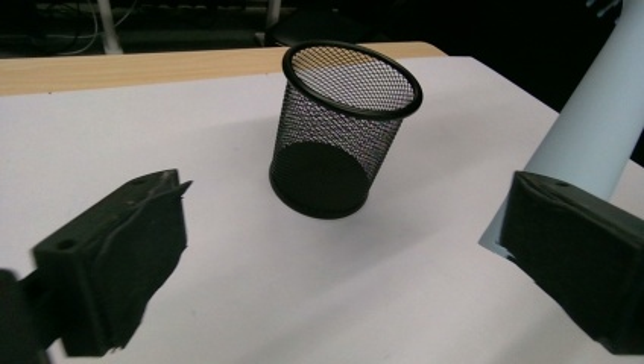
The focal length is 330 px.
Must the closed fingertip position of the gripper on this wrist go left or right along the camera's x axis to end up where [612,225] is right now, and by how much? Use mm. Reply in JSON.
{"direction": "right", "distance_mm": 46}

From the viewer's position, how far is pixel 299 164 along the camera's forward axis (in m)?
0.22

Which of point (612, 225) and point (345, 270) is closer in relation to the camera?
point (612, 225)

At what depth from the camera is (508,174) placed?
0.35 metres

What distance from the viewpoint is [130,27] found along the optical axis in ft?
5.28

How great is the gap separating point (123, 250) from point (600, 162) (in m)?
0.14

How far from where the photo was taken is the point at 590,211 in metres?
0.07

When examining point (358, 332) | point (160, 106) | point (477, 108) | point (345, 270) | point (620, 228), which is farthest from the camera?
point (477, 108)

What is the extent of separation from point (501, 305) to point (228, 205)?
20.7 cm

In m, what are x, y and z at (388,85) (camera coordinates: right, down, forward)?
(0.047, -0.069, 0.233)

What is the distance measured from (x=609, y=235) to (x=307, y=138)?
0.16 metres

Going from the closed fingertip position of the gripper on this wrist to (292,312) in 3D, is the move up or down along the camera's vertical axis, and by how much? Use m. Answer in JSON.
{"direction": "down", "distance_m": 0.075}

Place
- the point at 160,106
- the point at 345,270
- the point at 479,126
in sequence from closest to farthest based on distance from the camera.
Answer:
the point at 345,270 → the point at 160,106 → the point at 479,126

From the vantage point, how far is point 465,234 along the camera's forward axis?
27.2 centimetres

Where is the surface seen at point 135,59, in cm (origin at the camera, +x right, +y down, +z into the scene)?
(-21.0, -13.9, 37.0)

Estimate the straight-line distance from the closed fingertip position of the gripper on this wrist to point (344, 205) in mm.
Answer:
135

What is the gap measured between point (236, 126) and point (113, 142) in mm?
97

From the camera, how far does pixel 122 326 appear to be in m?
0.06

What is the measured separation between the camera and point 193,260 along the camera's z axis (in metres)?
0.20

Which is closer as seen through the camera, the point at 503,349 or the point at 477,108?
the point at 503,349

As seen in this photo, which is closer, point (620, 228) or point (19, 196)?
point (620, 228)

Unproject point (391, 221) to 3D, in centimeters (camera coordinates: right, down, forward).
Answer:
(5.5, 3.2, 26.2)

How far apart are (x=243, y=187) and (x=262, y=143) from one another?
5.5 cm

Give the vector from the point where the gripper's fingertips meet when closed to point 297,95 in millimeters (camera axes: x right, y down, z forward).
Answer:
(-24, -53, 80)

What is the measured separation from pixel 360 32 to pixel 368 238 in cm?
100.6

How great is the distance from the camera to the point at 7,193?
204mm

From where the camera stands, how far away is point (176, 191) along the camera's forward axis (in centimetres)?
8.2
